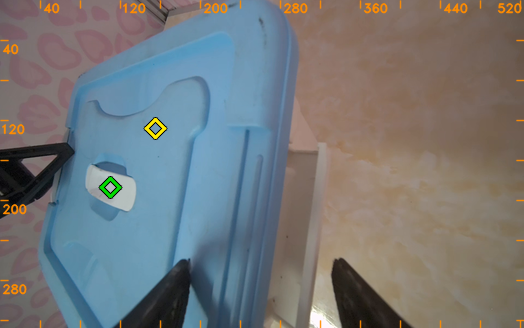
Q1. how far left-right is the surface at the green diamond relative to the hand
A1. Left: 12.4 cm.

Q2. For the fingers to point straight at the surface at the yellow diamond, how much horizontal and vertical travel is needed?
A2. Left: 7.2 cm, up: 5.0 cm.

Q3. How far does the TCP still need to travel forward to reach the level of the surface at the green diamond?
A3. 6.9 cm.

